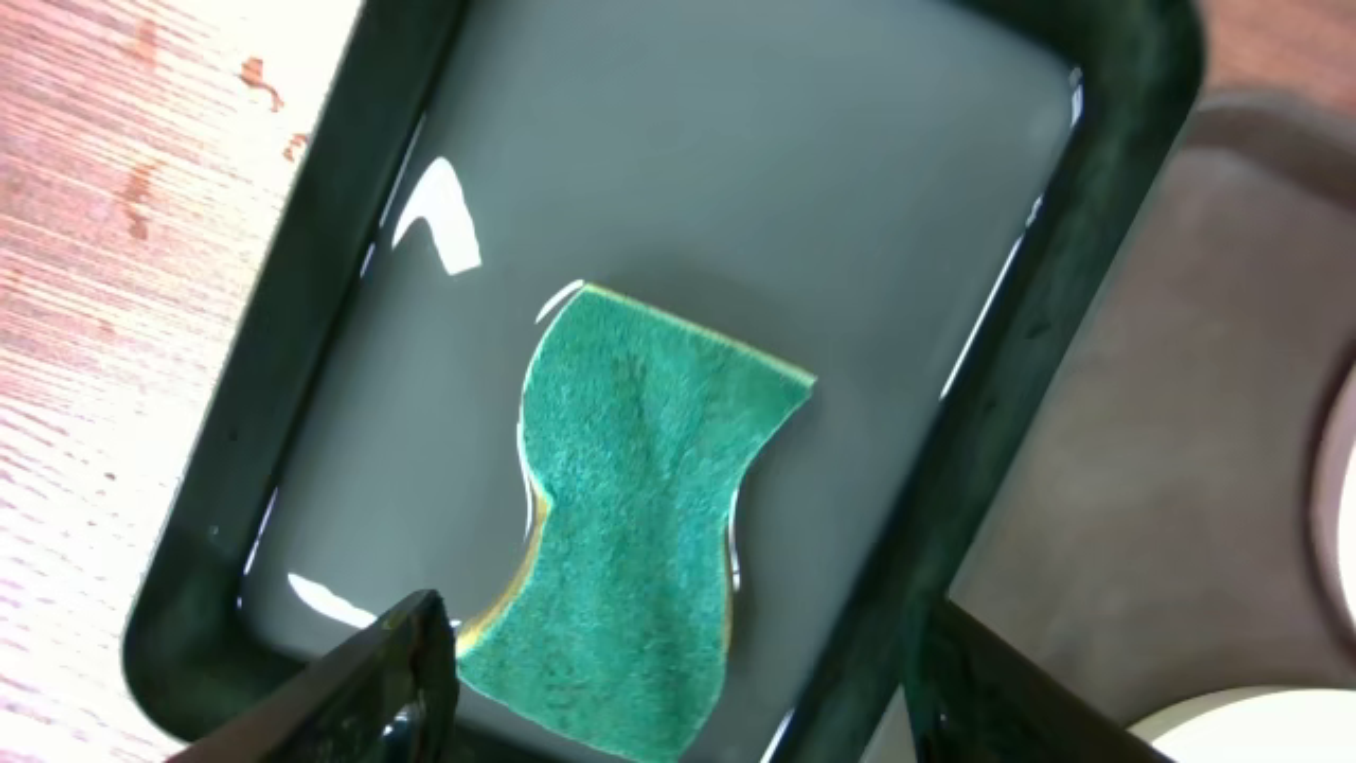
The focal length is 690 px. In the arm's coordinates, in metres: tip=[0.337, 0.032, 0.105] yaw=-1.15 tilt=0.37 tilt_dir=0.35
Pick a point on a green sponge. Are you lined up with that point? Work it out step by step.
Green sponge: pixel (657, 401)
Going straight down, the gripper lands at: (666, 486)
Offset right in the image ≈ -0.002 m
Offset up in the image ≈ 0.022 m
Image right, in the arm's axes = (cos(yaw), sin(yaw)) = (cos(-1.15), sin(-1.15)) = (0.408, -0.913)
Image up, in the arm's axes = (-sin(yaw), cos(yaw)) = (0.913, 0.408)
Move = offset right × image right + offset up × image up = -0.002 × (0.408, -0.913) + 0.022 × (0.913, 0.408) = (0.019, 0.011) m
Target = tip + move = (0.337, 0.032) + (0.019, 0.011) = (0.356, 0.043) m
Length of the move = √(0.019² + 0.011²) = 0.022 m
Lined up (within 0.02 m)? 0.022 ≥ 0.02, so no
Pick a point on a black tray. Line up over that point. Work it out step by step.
Black tray: pixel (924, 655)
Going straight down, the gripper lands at: (666, 486)
Offset right in the image ≈ 0.032 m
Offset up in the image ≈ 0.000 m
Image right, in the arm's axes = (cos(yaw), sin(yaw)) = (cos(-1.15), sin(-1.15)) = (0.408, -0.913)
Image up, in the arm's axes = (-sin(yaw), cos(yaw)) = (0.913, 0.408)
Move = offset right × image right + offset up × image up = 0.032 × (0.408, -0.913) + 0.000 × (0.913, 0.408) = (0.013, -0.029) m
Target = tip + move = (0.337, 0.032) + (0.013, -0.029) = (0.350, 0.003) m
Length of the move = √(0.013² + (-0.029)²) = 0.032 m
Lined up to begin with (within 0.02 m)? 0.032 ≥ 0.02, so no
